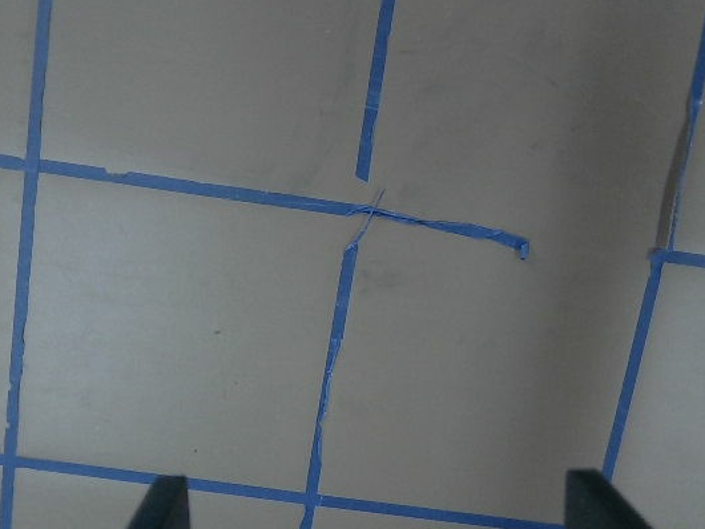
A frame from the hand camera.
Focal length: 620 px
If I drew a straight line from pixel (415, 184) to pixel (161, 313), how long would it be, in centimetres?
I get 21.8 cm.
dist pixel (329, 380) to pixel (93, 112), in centimetres?
They're about 26.9 cm apart.
I want to know how far pixel (315, 411) is from the camera. Report lengths in centimetres.
49.1 cm.
depth from camera for pixel (93, 112)
Report lengths in centimetres.
It's about 44.4 cm away.
Estimate the distance from the camera to pixel (329, 380). Report lengths in centimetres.
The camera is 48.8 cm from pixel (329, 380).
pixel (438, 277) further than 31 cm from cam
Yes.
